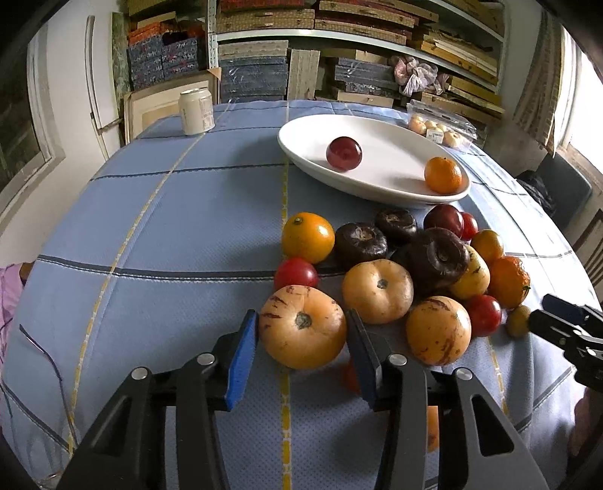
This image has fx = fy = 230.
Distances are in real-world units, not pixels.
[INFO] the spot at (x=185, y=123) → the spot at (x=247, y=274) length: 36.4 cm
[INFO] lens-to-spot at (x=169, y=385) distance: 6.3 cm
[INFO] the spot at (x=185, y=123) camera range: 34.4 cm
